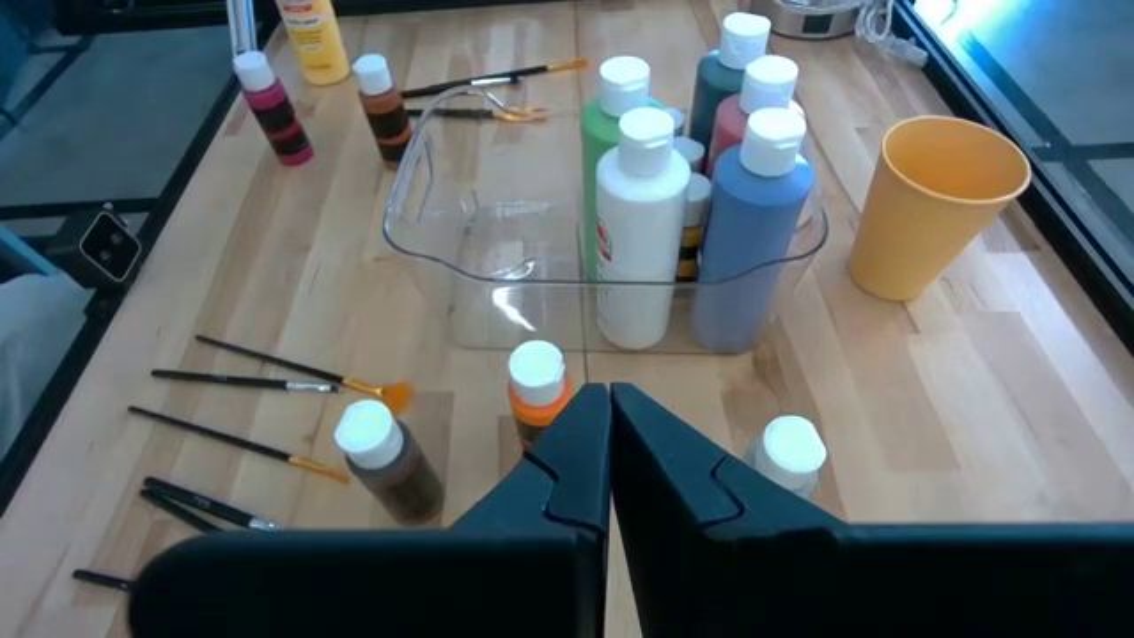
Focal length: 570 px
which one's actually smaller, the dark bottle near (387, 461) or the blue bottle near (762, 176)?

the dark bottle

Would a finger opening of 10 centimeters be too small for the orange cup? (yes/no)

no

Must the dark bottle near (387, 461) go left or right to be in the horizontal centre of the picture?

right

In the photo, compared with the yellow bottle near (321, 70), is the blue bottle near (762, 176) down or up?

down

